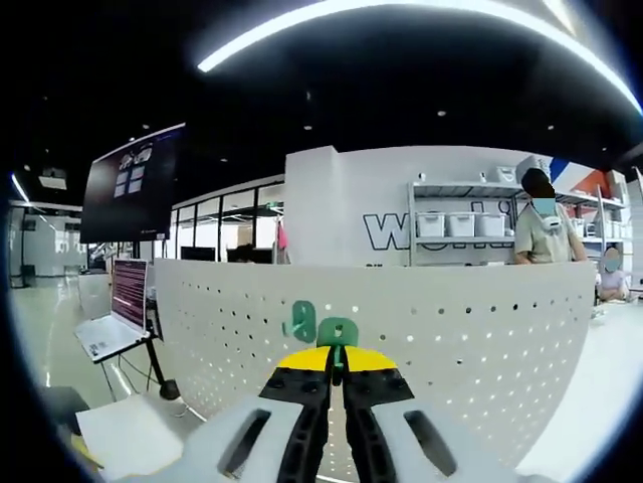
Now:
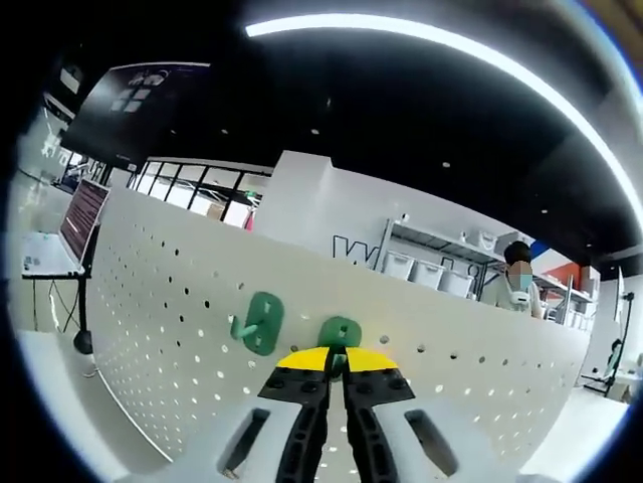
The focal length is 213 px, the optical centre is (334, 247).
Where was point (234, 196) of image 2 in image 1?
[257, 212]
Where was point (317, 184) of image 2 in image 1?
[330, 173]
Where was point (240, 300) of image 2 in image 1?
[286, 311]
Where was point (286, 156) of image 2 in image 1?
[291, 159]
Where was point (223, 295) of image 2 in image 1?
[273, 311]
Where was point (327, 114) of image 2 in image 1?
[314, 107]
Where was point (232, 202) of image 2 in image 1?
[258, 218]
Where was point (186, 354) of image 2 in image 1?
[261, 360]
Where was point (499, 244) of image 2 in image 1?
[518, 173]
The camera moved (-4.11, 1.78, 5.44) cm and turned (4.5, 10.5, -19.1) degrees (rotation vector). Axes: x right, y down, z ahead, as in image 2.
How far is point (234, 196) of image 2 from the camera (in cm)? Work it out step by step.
Same point in image 1: (257, 212)
Lens distortion: too large to triangulate
Depth by eye ≈ 354.4 cm
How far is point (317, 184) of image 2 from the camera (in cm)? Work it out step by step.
Same point in image 1: (330, 173)
Lens distortion: small
With the camera's turn undone = (330, 173) rotated by (-4.5, -10.5, 19.1) degrees = (313, 187)
Disparity in x = 313 − 317 = -4 px, too small to triangulate
Depth by eye ≈ 267.5 cm
